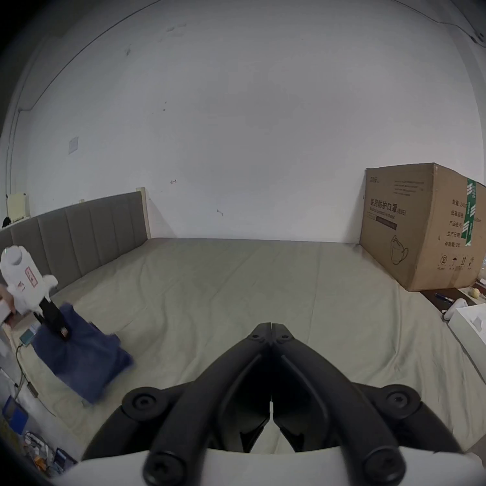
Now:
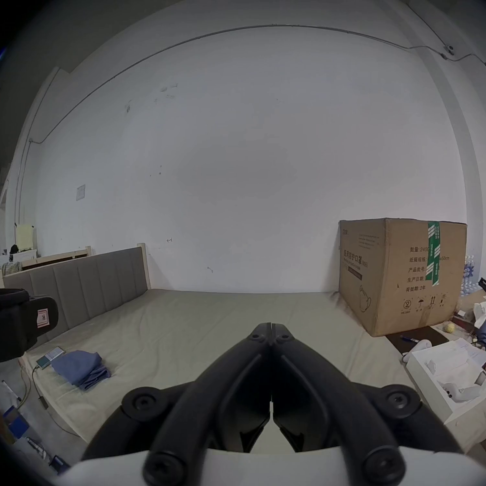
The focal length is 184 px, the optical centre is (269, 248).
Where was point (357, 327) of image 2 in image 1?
[391, 280]
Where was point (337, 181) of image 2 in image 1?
[366, 127]
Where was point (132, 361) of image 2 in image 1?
[131, 322]
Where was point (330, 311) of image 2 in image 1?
[358, 262]
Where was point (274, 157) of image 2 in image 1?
[299, 94]
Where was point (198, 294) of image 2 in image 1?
[206, 241]
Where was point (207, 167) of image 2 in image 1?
[220, 101]
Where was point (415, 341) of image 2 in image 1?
[449, 300]
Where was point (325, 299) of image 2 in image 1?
[348, 251]
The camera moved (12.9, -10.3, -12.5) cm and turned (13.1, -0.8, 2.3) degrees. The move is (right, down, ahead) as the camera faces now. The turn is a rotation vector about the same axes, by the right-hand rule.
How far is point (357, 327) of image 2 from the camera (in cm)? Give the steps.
Same point in image 1: (391, 280)
Lens distortion: too large to triangulate
Depth by eye ≈ 74.2 cm
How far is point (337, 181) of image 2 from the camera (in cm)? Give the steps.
Same point in image 1: (366, 127)
Lens distortion: too large to triangulate
Depth by eye ≈ 117.7 cm
